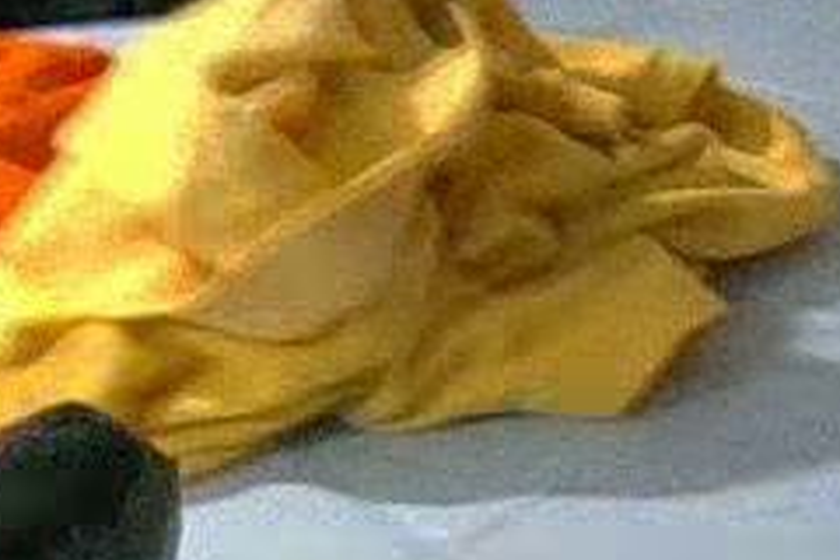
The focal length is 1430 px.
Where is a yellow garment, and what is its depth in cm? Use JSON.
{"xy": [351, 197], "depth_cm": 32.8}
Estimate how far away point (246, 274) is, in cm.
33.7
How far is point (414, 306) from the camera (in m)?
0.35
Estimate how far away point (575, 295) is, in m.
0.38
